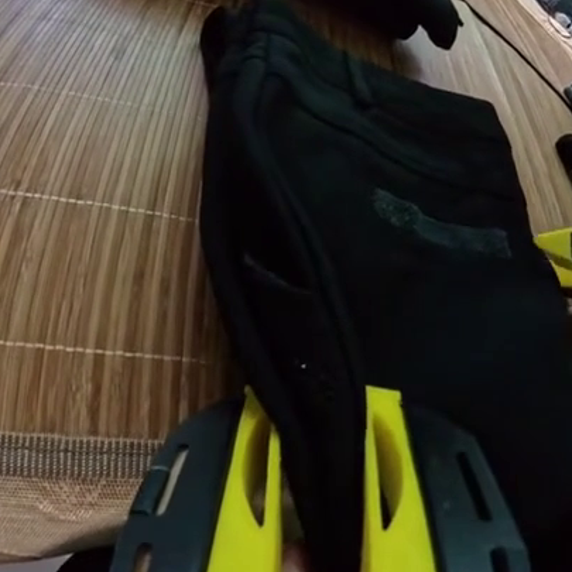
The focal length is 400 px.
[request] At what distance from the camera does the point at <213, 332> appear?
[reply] 0.250 m.
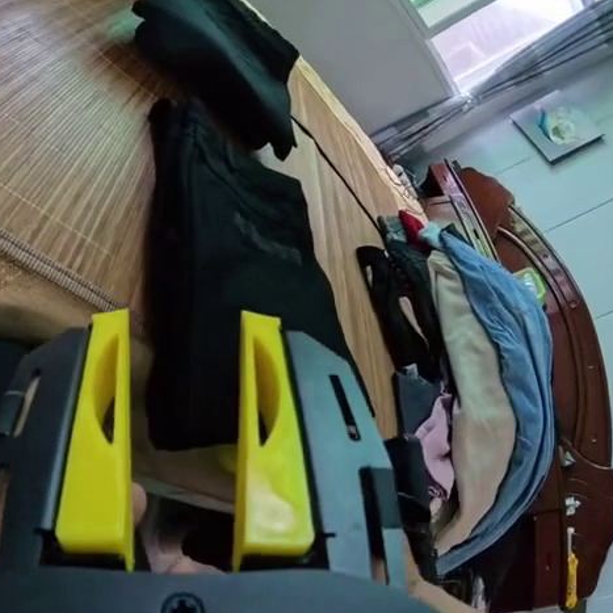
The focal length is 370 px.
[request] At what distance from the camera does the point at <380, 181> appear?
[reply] 2.240 m.
